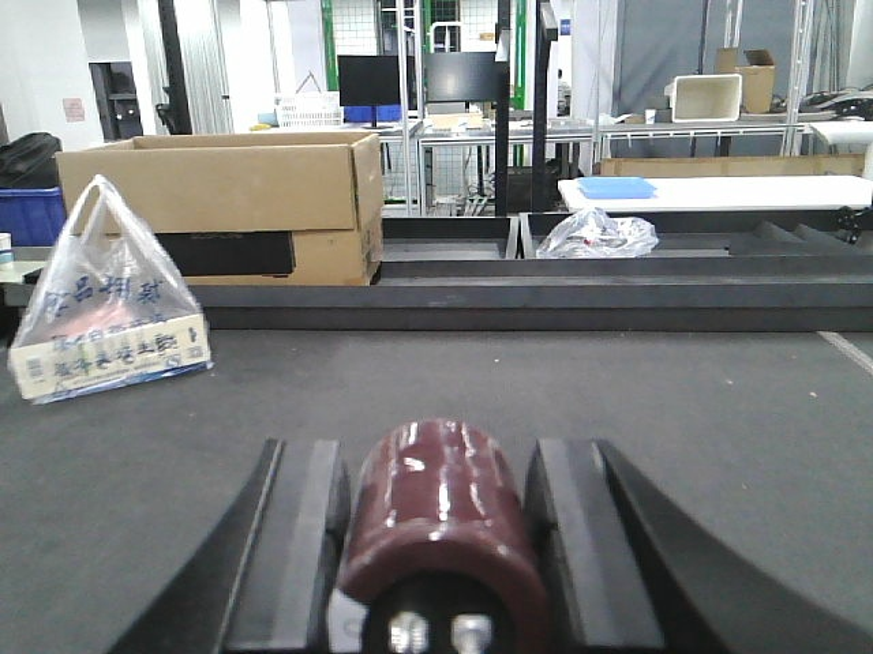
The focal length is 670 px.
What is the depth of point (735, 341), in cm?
96.2
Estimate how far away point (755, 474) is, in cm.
66.6
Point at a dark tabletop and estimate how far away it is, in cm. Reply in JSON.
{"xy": [723, 410], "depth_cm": 78.3}
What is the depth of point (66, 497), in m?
0.671
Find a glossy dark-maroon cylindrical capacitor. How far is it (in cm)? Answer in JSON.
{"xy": [444, 533], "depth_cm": 8.8}
